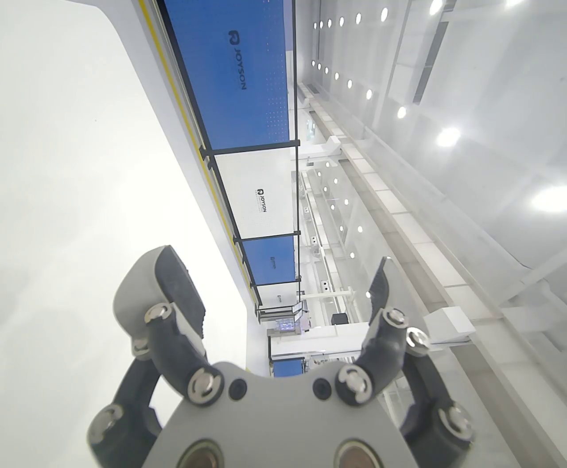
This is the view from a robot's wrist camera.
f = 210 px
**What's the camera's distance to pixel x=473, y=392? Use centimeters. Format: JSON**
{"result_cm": 251.3}

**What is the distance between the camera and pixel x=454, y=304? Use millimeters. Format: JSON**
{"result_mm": 2802}

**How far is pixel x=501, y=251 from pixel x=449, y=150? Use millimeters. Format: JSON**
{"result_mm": 1460}

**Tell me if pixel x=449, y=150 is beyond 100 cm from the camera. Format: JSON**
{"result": true}

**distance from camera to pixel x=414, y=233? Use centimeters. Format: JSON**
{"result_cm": 352.9}

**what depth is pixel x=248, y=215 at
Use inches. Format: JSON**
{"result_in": 110.0}

